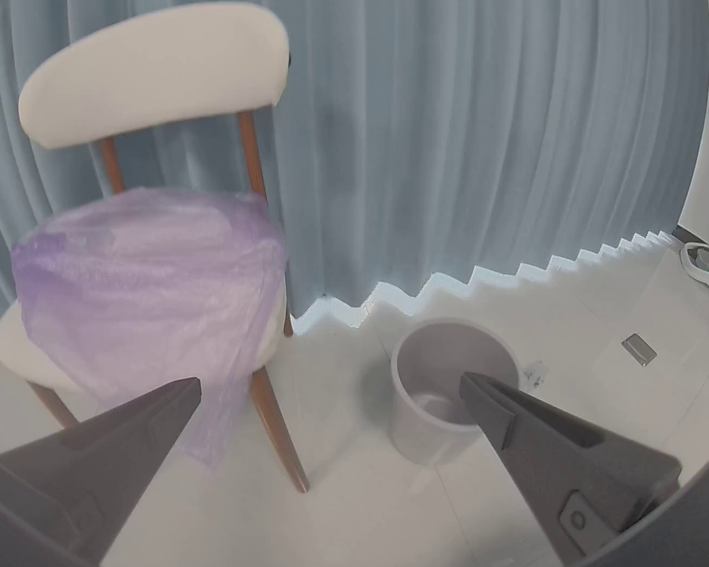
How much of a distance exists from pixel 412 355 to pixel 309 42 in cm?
71.0

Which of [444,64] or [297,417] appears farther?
[297,417]

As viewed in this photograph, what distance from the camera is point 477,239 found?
2.886 ft

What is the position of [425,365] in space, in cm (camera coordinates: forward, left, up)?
(62.6, -16.0, -18.7)

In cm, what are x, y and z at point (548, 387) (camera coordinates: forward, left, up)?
(67.6, -52.7, -29.5)

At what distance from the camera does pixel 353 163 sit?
24.34 inches

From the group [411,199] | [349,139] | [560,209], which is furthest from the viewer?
[560,209]

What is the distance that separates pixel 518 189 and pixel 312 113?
0.701m

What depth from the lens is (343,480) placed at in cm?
53.7

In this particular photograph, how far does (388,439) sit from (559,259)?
112.6cm

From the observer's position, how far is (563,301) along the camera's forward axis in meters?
0.940

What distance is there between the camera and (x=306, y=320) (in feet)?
3.090

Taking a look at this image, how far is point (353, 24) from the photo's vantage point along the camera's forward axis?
1.348ft

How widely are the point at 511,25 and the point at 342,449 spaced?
109.5 cm

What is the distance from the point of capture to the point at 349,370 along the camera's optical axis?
77.5cm

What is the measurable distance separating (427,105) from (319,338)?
721mm

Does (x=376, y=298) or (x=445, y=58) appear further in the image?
(x=376, y=298)

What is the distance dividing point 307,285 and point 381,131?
50.2cm

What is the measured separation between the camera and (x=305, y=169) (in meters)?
0.679

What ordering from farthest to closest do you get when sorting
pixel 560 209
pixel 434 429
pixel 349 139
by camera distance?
pixel 560 209 > pixel 349 139 > pixel 434 429

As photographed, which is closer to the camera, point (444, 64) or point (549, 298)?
point (444, 64)

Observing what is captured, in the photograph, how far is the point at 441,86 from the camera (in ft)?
1.741

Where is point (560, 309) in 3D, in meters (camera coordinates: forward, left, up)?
(0.909, -0.747, -0.115)
